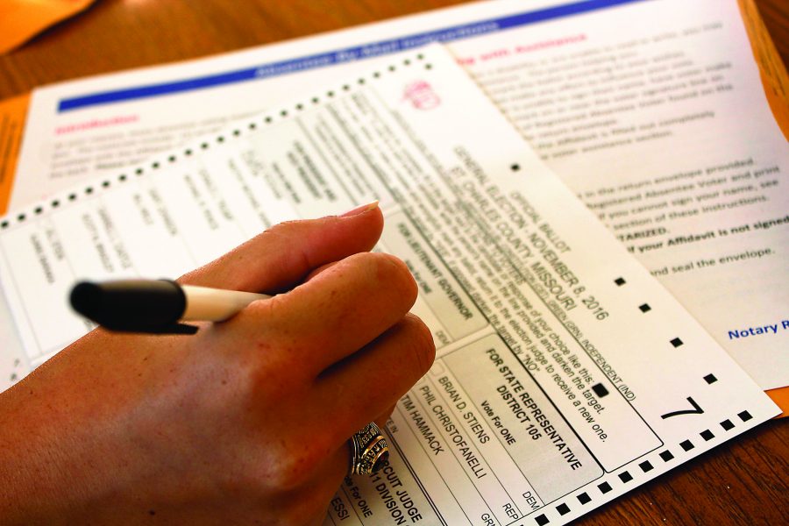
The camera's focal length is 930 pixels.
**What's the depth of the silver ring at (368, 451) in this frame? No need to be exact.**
roughly 13 inches

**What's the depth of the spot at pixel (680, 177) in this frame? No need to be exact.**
roughly 17 inches

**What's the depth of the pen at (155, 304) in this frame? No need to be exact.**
roughly 10 inches

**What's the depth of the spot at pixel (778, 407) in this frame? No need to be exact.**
roughly 14 inches

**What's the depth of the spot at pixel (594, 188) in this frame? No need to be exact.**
roughly 17 inches

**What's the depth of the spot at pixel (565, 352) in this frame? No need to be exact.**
roughly 15 inches

